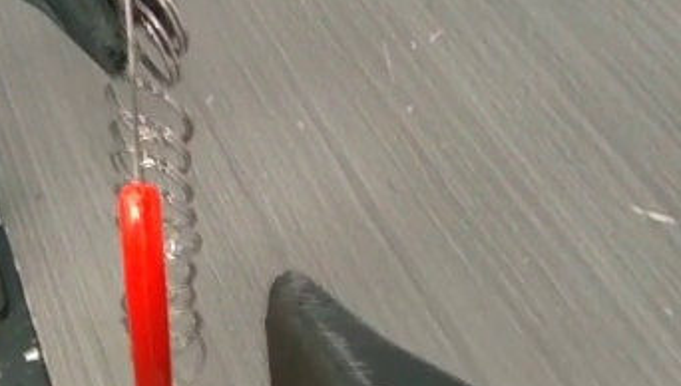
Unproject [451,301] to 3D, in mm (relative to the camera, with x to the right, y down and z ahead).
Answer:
(62, 64, 536)

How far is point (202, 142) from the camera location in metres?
0.597

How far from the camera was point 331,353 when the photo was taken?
105 mm

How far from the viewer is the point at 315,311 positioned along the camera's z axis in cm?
12.0

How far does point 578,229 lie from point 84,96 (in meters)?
0.345

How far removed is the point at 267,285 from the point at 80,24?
14.75 inches

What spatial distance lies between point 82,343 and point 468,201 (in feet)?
0.846

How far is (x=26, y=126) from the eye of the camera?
60.7 cm

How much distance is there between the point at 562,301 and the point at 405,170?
124 mm

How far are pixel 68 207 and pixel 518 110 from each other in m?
0.308

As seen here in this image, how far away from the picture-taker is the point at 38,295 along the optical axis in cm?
53.8

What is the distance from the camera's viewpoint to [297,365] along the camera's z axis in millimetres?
122

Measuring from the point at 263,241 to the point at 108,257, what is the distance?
0.102 meters

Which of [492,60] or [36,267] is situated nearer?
[36,267]

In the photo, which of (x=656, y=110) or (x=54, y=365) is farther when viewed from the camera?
(x=656, y=110)

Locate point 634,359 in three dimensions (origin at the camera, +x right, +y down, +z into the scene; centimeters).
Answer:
(15.6, 9.1, 51.8)

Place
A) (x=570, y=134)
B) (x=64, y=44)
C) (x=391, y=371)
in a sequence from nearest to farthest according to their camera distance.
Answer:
(x=391, y=371) < (x=570, y=134) < (x=64, y=44)

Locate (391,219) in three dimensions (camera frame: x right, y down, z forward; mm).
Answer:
(29, 17, 564)

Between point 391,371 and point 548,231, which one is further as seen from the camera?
point 548,231

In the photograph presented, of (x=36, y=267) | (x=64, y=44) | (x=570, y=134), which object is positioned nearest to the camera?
(x=36, y=267)

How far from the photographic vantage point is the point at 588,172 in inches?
22.88

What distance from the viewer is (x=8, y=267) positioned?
548 millimetres

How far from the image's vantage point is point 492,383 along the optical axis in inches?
20.10
